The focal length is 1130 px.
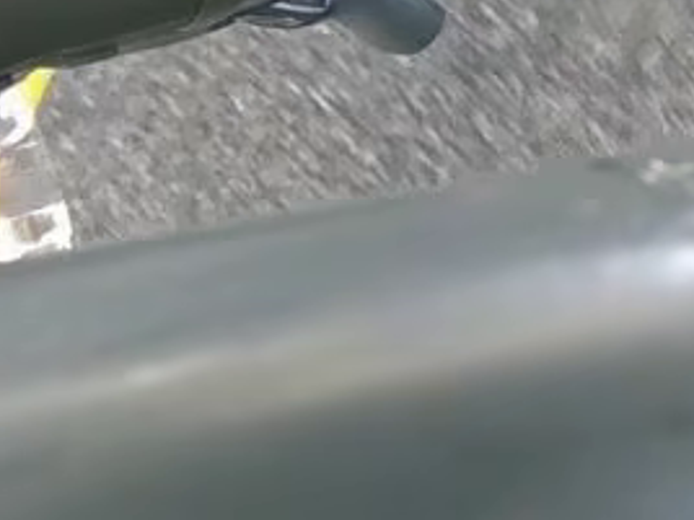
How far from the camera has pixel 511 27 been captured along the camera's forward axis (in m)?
0.588

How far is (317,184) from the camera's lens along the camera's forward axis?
0.662m

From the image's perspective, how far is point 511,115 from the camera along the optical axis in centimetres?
59.5

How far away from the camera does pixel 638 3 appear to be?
551 mm

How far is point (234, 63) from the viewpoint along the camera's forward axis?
26.77 inches
